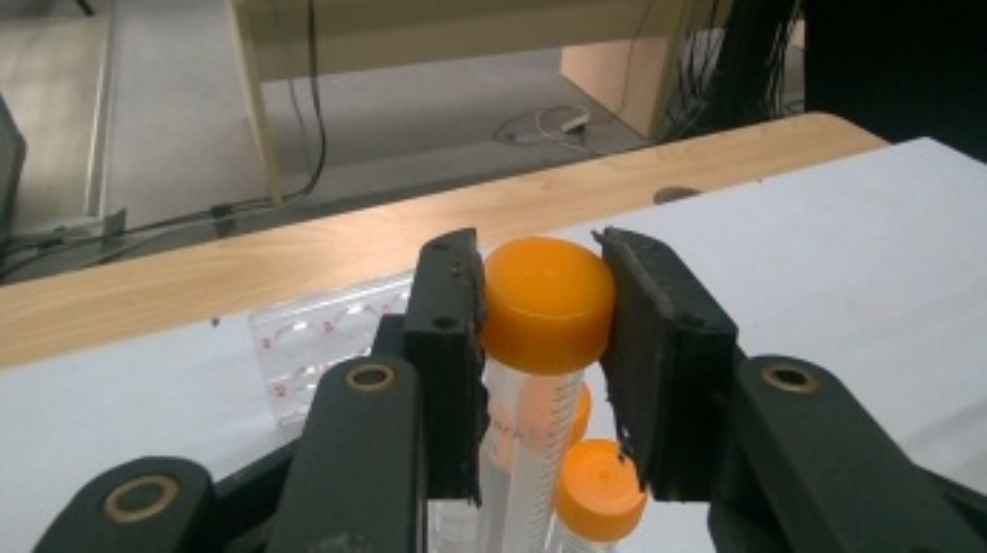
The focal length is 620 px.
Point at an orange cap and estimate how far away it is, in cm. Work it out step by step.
Position in the image: (549, 283)
Edges: (490, 303), (612, 309)
Apparent size = sqrt((612 - 490)**2 + (309 - 303)**2) = 122 px
True size ~ 1.9 cm
Distance = focal length * true size / apparent size = 620 * 1.9 / 122 = 9.7 cm
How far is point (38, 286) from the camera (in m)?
0.390
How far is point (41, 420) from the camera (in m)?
0.288
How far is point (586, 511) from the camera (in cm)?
13.2
